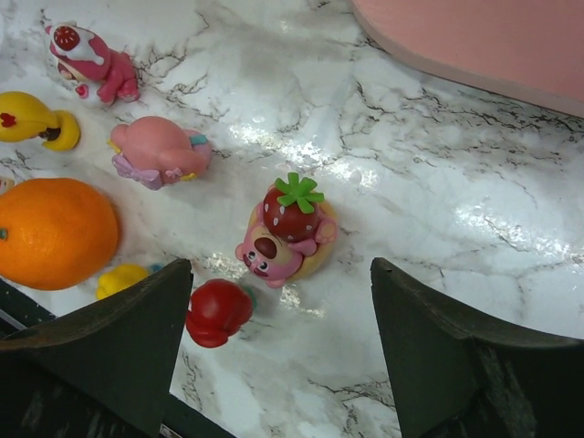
The sideways correction needed to align the end effector with the round pink toy seen at 163,150 is 0.067 m to the left.
The off-center distance of the orange ball from the gripper centerline is 0.135 m to the left.
Weighing the red toy seen at 217,312 against the yellow duck, the one closer to the hand is the red toy.
Counting only the direction the gripper points, the round pink toy seen at 163,150 is ahead of the jaw tips by 0.080 m.
Projected onto the approach axis, the distance from the fingertips to the orange ball comes to 0.050 m.
